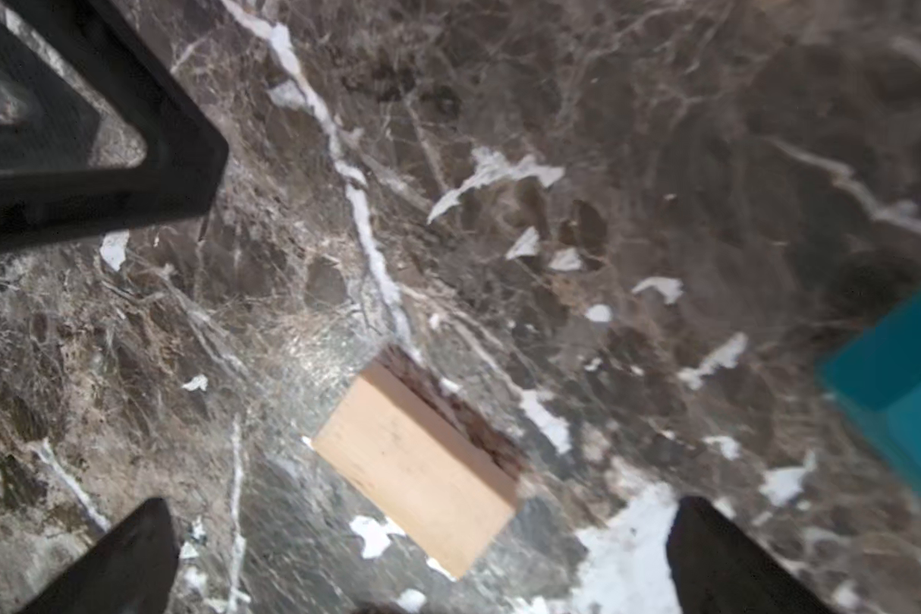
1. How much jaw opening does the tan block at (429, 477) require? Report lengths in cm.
3.2
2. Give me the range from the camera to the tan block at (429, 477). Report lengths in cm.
15.4
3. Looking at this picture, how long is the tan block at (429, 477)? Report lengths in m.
0.059
